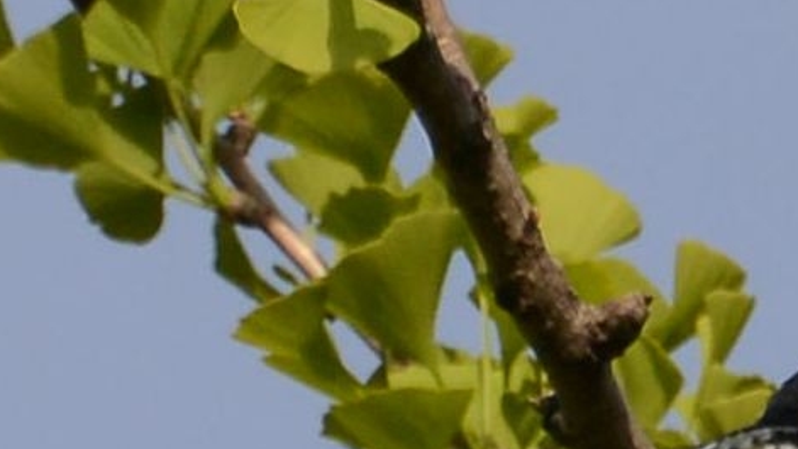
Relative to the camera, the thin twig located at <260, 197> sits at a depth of 67.9cm.
